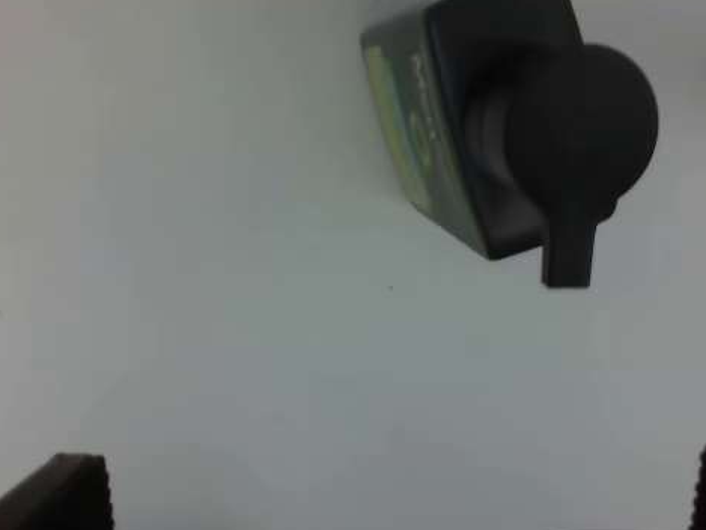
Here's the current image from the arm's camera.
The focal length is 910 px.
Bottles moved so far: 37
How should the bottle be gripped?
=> By its body, keeping it upright
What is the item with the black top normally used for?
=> Dispensing liquid, such as soap
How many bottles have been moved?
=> 37 bottles
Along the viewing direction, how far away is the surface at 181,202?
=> approximately 31.1 cm
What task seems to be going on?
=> Reaching for or placing a bottle
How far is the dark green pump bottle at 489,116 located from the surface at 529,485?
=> approximately 20.2 cm
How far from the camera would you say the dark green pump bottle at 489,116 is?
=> approximately 19.9 cm
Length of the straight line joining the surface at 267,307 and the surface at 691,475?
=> approximately 18.4 cm
